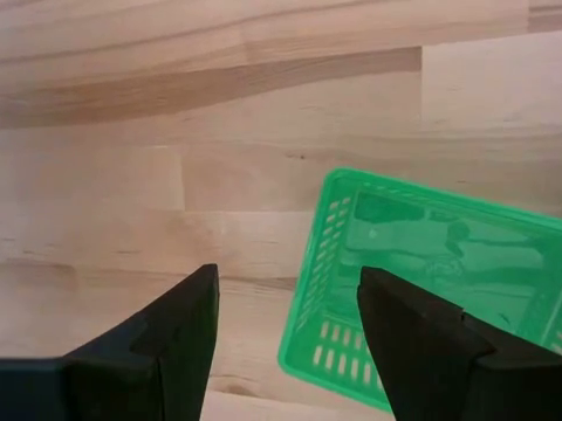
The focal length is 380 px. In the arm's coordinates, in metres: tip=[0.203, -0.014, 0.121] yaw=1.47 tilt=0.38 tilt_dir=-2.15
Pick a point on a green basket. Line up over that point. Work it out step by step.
Green basket: pixel (534, 269)
Spot straight below the gripper: (337, 215)
Error right in the image ≈ 0.106 m
Error up in the image ≈ -0.034 m
Image right, in the arm's axes = (cos(yaw), sin(yaw)) = (cos(1.47), sin(1.47)) = (0.101, 0.995)
Image up, in the arm's axes = (-sin(yaw), cos(yaw)) = (-0.995, 0.101)
Move = error right × image right + error up × image up = 0.106 × (0.101, 0.995) + (-0.034) × (-0.995, 0.101) = (0.045, 0.102) m
Target = tip + move = (0.203, -0.014) + (0.045, 0.102) = (0.248, 0.088) m
Length of the move = √(0.045² + 0.102²) = 0.111 m
Already lined up (within 0.02 m)? 0.111 ≥ 0.02, so no
